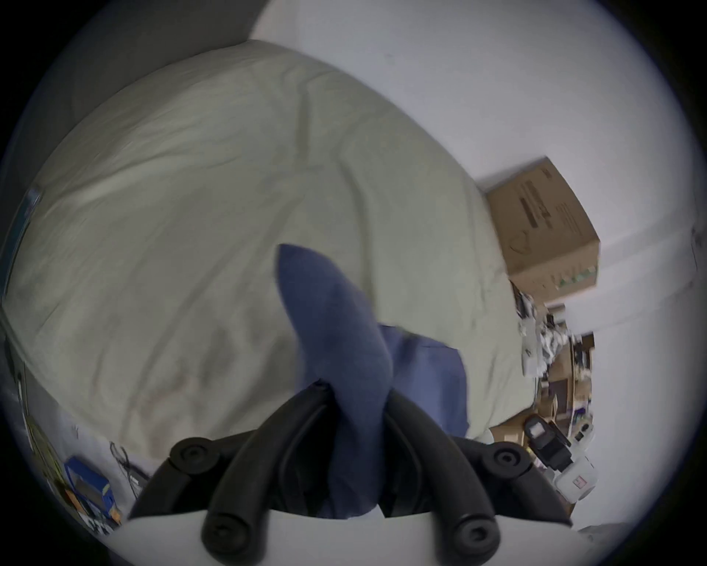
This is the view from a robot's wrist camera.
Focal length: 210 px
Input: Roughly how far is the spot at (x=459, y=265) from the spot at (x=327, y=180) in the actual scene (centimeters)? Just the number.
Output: 37.6
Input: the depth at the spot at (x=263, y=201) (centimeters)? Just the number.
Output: 23.8
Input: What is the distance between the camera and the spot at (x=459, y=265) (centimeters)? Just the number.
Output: 48.7
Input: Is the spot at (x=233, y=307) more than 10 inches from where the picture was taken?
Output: no
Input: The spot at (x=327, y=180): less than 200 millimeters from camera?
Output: no
